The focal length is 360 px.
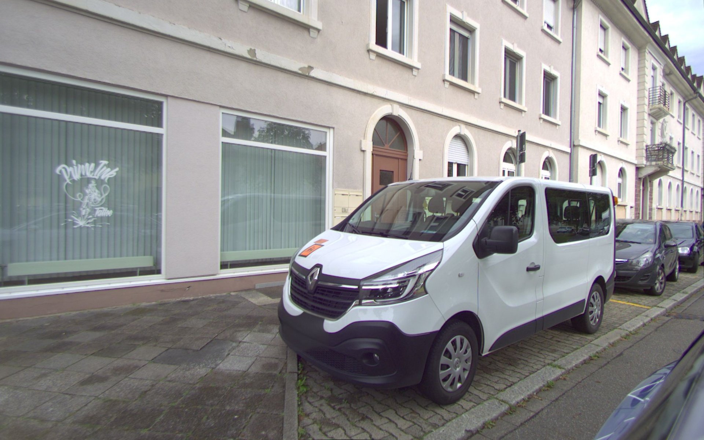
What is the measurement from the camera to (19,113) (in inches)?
183

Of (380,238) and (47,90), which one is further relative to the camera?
(47,90)

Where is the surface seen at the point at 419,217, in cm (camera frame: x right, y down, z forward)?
(101, 2, 511)

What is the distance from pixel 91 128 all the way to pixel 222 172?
1902 mm

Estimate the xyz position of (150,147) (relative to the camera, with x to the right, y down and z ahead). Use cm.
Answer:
(-301, -101, 557)

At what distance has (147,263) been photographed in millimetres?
5531

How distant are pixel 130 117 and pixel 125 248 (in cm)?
187

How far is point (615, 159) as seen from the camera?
16919 millimetres

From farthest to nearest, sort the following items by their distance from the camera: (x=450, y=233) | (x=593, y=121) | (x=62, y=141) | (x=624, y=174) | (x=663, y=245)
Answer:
(x=624, y=174) → (x=593, y=121) → (x=663, y=245) → (x=62, y=141) → (x=450, y=233)

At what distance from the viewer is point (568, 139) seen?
1432cm

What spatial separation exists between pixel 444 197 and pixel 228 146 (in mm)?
3776

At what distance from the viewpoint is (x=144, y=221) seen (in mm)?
5513

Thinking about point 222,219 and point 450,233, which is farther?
point 222,219

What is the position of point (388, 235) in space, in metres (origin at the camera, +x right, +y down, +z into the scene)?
(0.37, 0.17, 3.27)

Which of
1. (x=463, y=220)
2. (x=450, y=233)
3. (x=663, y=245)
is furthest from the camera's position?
(x=663, y=245)

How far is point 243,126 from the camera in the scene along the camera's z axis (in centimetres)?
651

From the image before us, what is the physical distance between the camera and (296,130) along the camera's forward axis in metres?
7.19

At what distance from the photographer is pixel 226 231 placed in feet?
20.8

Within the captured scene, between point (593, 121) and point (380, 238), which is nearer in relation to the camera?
point (380, 238)

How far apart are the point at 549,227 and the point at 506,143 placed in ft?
27.2

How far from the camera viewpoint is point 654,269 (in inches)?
280

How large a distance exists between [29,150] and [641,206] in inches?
975

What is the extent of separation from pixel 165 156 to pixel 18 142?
1.69 meters
